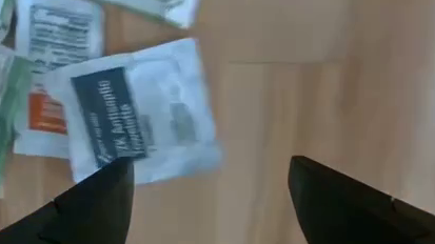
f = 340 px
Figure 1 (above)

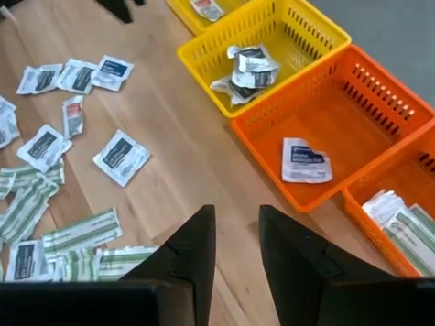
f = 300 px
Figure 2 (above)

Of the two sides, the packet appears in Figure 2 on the right.
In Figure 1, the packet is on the left.
